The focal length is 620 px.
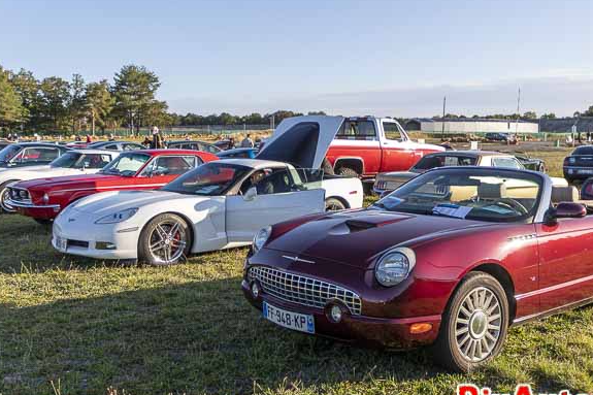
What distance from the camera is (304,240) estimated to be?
14.9 feet

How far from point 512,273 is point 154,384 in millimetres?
2570

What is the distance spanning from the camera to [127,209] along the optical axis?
296 inches

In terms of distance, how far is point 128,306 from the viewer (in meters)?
5.85

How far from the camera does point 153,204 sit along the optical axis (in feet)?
24.9

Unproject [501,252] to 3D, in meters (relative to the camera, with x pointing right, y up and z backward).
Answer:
(1.45, -0.39, -4.37)

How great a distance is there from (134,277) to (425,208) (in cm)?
346

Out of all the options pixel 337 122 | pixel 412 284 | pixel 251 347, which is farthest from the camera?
pixel 337 122

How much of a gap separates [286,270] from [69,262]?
4.50 metres

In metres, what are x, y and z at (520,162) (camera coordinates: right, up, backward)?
(5.19, 0.82, -14.23)

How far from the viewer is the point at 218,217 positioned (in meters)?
8.03

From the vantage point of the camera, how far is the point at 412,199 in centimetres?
552

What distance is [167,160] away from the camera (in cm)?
1142

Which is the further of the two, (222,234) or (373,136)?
(373,136)

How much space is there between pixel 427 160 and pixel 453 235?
8567 mm

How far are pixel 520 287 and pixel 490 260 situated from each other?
16.7 inches

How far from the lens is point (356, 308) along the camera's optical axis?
3.95m

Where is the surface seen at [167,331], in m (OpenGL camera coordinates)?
(-1.05, -1.09, -5.09)

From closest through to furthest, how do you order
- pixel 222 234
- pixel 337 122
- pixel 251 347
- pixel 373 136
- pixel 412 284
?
pixel 412 284
pixel 251 347
pixel 222 234
pixel 337 122
pixel 373 136

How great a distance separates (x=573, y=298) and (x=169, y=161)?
316 inches

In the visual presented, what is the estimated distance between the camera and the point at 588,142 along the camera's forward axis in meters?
54.9

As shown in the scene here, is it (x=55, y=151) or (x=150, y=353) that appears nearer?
(x=150, y=353)

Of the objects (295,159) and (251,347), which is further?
(295,159)
